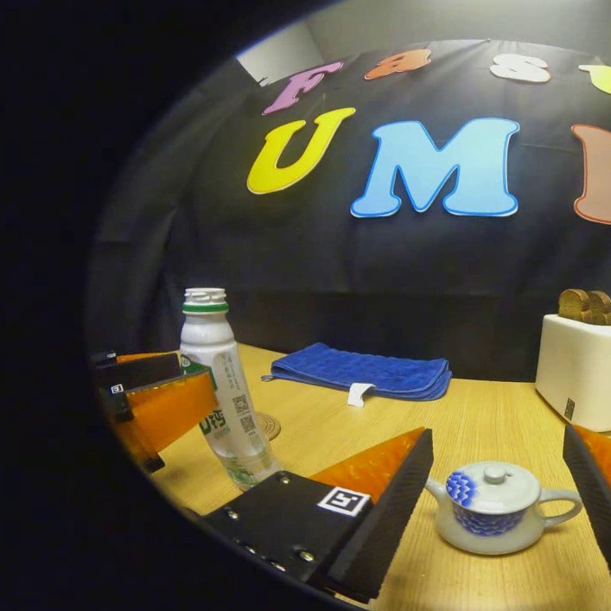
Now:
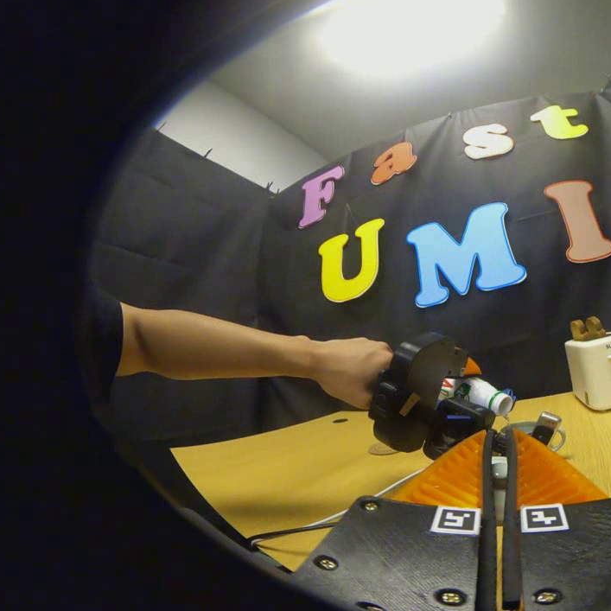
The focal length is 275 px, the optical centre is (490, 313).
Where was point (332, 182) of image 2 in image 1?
[322, 75]
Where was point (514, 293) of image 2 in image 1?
[490, 231]
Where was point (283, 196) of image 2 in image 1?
[268, 88]
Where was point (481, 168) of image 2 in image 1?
[502, 86]
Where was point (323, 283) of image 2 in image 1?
[252, 170]
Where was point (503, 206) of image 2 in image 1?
[513, 126]
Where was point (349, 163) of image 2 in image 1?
[352, 61]
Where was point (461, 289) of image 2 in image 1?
[420, 205]
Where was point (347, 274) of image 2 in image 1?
[282, 162]
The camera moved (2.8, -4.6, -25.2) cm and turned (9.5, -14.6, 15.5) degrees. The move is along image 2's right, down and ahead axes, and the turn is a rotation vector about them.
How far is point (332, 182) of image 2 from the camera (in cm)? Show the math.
In image 1: (322, 75)
Lens distortion: too large to triangulate
Depth by eye ≈ 109.8 cm
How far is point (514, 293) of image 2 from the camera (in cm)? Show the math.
In image 1: (490, 231)
Lens distortion: too large to triangulate
Depth by eye ≈ 79.9 cm
